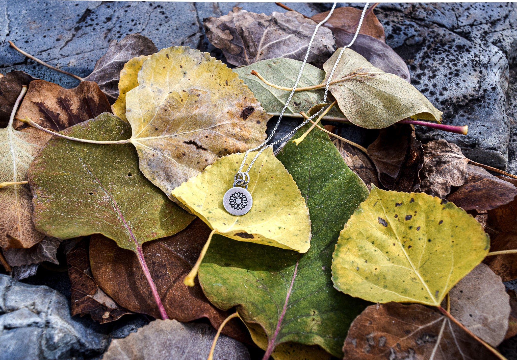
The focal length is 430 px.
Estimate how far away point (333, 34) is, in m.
0.217
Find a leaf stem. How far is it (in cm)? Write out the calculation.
Position in the image: (306, 87)
Edge pixels: (251, 74), (368, 73)
Size in pixels = √((368 − 251)² + (74 − 73)²) = 117 px
True size ≈ 5.1 cm
Depth = focal length × true size / size in pixels = 430 × 5.1 / 117 = 18.7 cm
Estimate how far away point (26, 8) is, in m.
0.231
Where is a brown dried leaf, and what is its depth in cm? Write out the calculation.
Position in the image: (164, 276)
Edge pixels: (89, 251), (246, 331)
Size in pixels = √((246 − 89)² + (331 − 251)²) = 176 px
True size ≈ 6.6 cm
Depth = focal length × true size / size in pixels = 430 × 6.6 / 176 = 16.1 cm
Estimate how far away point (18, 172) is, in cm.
16.7
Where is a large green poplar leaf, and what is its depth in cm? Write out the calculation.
Position in the image: (288, 268)
Edge pixels: (270, 344), (327, 135)
Size in pixels = √((327 − 270)² + (344 − 135)²) = 217 px
True size ≈ 7.9 cm
Depth = focal length × true size / size in pixels = 430 × 7.9 / 217 = 15.7 cm
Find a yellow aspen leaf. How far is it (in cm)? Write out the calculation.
Position in the image: (406, 248)
Edge pixels: (333, 259), (487, 236)
Size in pixels = √((487 − 333)² + (259 − 236)²) = 156 px
True size ≈ 5.3 cm
Depth = focal length × true size / size in pixels = 430 × 5.3 / 156 = 14.6 cm
